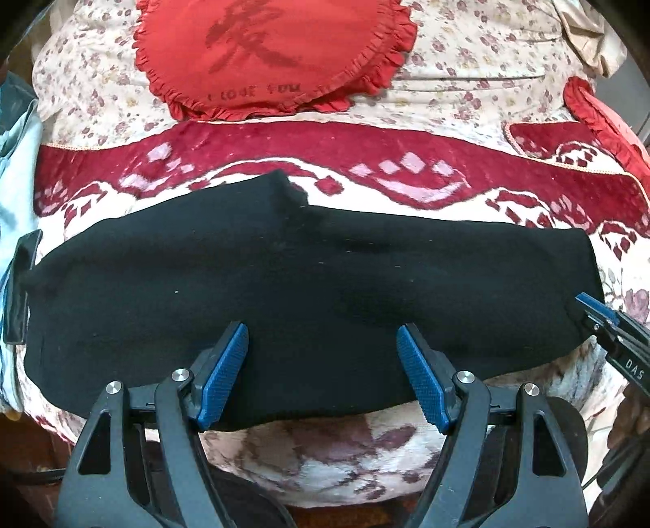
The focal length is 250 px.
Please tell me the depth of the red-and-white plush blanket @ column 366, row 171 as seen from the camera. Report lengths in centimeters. 20.6
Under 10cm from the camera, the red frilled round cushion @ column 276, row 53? No.
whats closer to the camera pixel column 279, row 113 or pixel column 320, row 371 pixel column 320, row 371
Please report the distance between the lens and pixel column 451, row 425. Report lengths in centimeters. 5.7
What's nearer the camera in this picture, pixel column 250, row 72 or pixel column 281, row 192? pixel column 281, row 192
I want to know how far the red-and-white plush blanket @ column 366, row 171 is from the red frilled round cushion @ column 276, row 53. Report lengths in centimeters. 21.4
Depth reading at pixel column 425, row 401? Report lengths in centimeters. 7.5
